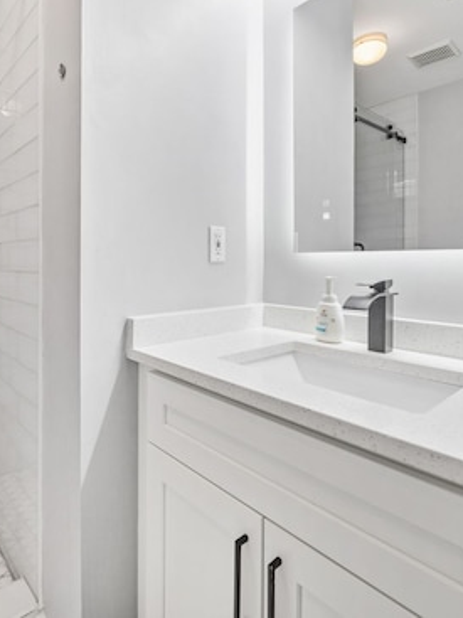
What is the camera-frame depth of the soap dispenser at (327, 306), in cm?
117.4
